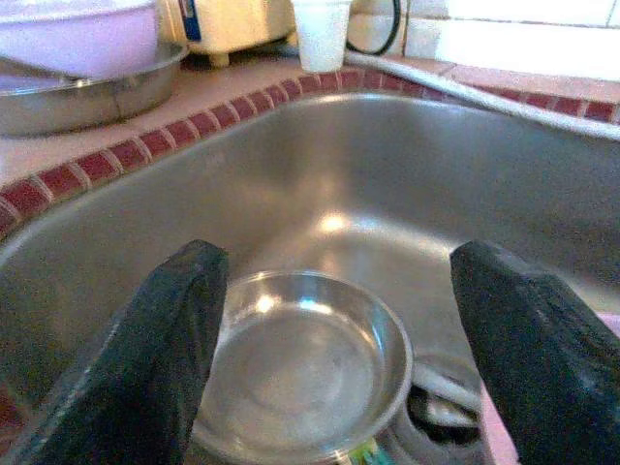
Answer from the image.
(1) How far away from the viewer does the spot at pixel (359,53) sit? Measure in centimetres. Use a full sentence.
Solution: The range from the camera to the spot at pixel (359,53) is 34.9 centimeters.
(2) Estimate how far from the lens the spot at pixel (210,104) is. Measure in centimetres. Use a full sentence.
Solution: The distance from the camera to the spot at pixel (210,104) is 28.6 centimeters.
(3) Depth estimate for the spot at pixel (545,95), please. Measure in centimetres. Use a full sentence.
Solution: The range from the camera to the spot at pixel (545,95) is 28.3 centimeters.
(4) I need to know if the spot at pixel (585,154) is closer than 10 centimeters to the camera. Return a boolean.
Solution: False
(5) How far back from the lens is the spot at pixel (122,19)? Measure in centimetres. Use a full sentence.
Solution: The range from the camera to the spot at pixel (122,19) is 24.9 centimeters.
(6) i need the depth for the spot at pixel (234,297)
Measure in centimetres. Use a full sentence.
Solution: Measured from the camera, the spot at pixel (234,297) is 30.3 centimeters away.
